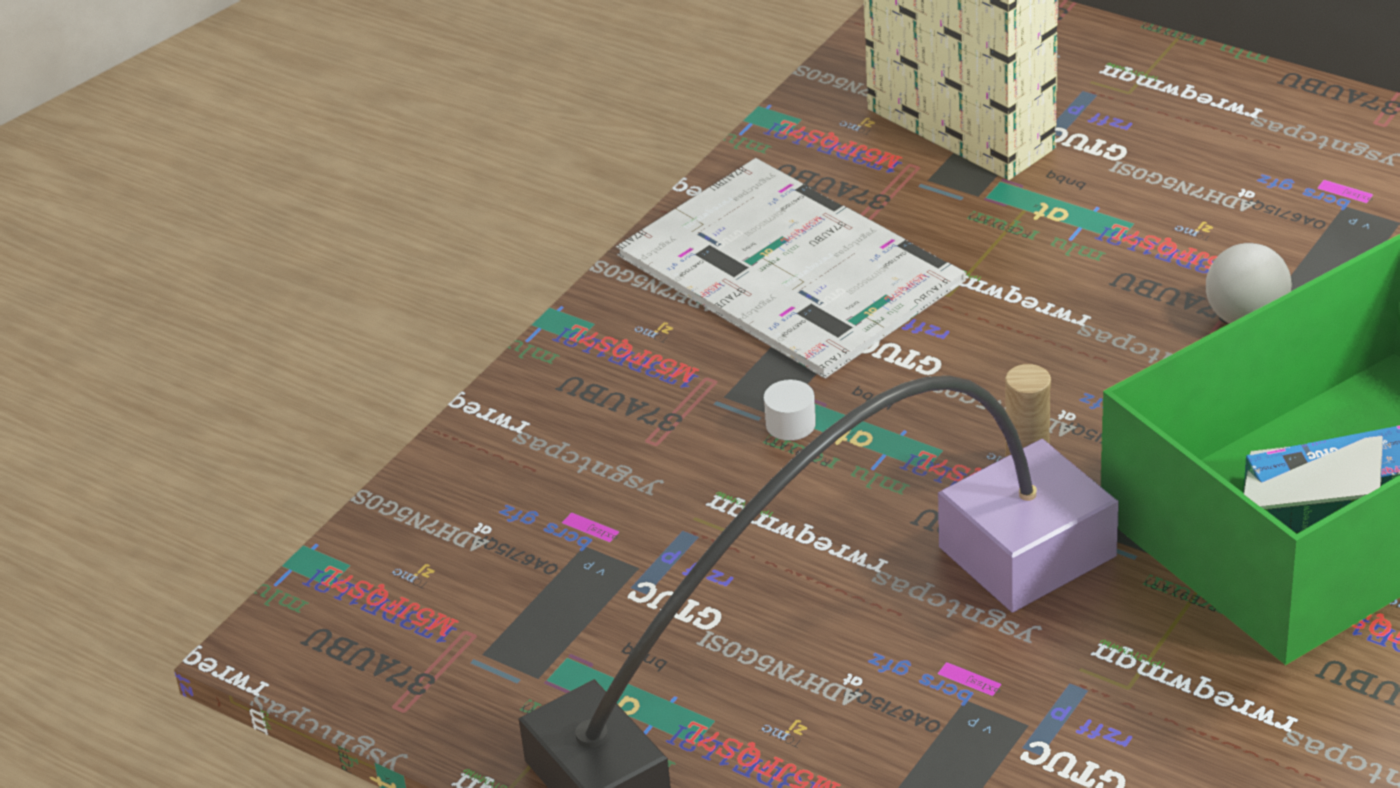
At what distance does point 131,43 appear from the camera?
4.404 meters

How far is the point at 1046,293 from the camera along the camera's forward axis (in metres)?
2.414

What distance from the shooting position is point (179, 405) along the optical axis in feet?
12.433

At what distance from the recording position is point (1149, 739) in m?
2.035

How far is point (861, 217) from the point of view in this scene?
2492mm

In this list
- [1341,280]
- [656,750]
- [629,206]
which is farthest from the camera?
[629,206]

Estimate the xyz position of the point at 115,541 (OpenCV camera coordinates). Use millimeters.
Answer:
(-709, 179, 3600)

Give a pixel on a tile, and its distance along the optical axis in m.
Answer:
[1322,478], 2.143 m

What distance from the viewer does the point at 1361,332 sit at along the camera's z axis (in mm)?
2280

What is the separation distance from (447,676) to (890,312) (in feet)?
1.656

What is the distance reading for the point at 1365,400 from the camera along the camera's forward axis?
228.3cm

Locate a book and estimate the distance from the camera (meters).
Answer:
(791, 266), 2.447 meters

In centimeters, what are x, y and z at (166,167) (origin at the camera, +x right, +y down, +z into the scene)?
(-75.4, -32.0, 419.3)

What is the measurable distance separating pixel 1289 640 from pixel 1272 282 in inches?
14.38

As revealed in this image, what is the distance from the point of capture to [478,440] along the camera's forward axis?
232.1cm

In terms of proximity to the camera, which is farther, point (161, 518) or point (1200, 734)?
point (161, 518)

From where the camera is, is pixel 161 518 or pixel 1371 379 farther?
pixel 161 518

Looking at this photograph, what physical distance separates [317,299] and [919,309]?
1.679m

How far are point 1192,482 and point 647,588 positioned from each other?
0.405 meters
